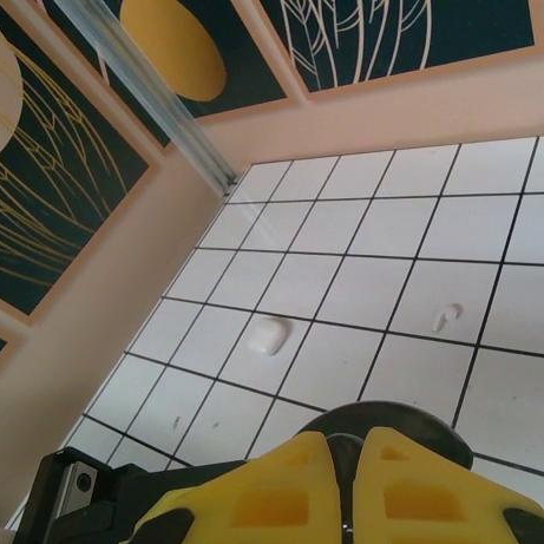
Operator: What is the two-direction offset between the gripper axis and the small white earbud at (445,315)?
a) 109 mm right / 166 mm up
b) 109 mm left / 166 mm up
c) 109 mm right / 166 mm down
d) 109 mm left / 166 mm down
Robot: c
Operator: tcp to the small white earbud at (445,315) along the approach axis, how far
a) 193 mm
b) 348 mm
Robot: b
